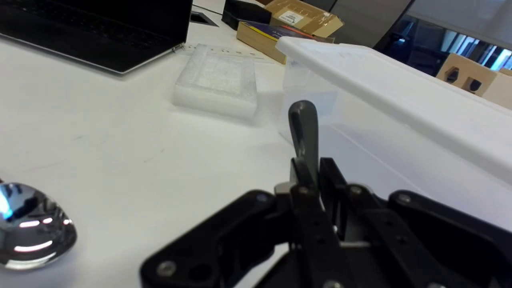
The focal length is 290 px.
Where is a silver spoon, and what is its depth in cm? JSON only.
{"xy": [38, 231], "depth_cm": 17.6}
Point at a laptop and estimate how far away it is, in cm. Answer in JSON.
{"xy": [114, 34], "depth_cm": 54.7}
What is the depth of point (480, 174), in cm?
22.8
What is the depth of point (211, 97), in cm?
40.5
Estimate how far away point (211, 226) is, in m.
0.102
